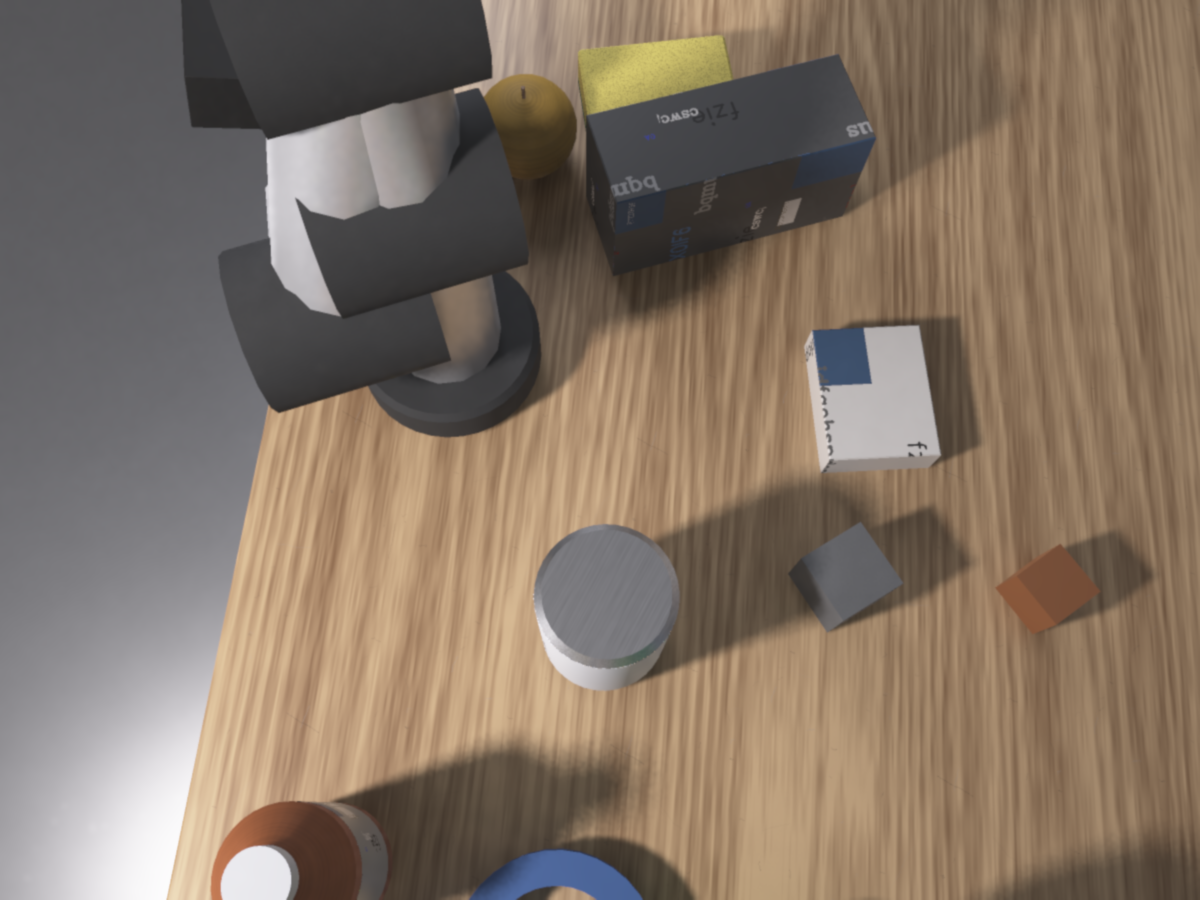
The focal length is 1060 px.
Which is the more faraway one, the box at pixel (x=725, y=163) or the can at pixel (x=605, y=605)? the box
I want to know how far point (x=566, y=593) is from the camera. approx. 53.3 cm
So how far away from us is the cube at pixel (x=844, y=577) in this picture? approx. 60.6 cm
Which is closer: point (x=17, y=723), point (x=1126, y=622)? point (x=1126, y=622)
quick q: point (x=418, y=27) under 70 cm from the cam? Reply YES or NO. YES
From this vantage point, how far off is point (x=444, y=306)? approx. 55.6 cm
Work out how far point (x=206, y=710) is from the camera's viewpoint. approx. 62.0 cm
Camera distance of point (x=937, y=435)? approx. 65.2 cm
